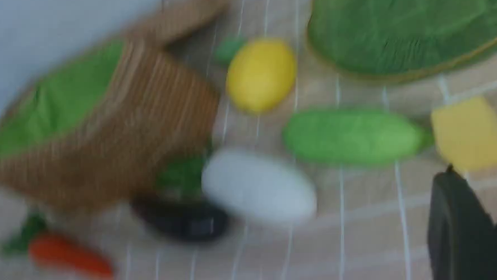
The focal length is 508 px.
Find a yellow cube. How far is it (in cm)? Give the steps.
Location: (469, 134)
Edges: (459, 102), (479, 169)
Apparent size = sqrt((479 - 459)^2 + (169 - 102)^2) = 70 px
Real size ≈ 4.6 cm
Distance = focal length * real size / apparent size = 508 * 4.6 / 70 = 33.4 cm
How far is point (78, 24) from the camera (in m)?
0.873
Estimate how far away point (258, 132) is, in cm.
47.9
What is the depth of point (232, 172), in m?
0.412
